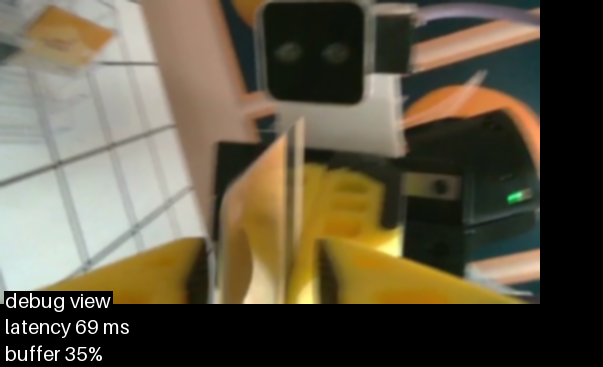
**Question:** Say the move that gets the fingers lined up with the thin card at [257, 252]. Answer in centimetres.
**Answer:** 0.1 cm to the left, then 1.0 cm up

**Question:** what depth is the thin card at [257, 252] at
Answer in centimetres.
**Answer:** about 8.3 cm

